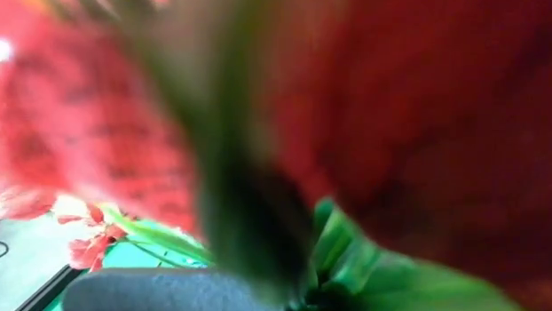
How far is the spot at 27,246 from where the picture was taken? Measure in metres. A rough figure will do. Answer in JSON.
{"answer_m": 1.81}
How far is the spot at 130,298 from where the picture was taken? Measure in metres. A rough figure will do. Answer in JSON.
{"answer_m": 0.04}
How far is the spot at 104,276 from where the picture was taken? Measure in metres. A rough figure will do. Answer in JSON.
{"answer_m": 0.04}
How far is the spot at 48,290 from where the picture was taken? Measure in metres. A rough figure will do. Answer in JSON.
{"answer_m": 0.43}
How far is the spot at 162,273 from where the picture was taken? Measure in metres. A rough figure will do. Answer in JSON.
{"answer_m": 0.03}
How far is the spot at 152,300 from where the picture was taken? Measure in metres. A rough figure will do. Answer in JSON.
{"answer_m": 0.04}
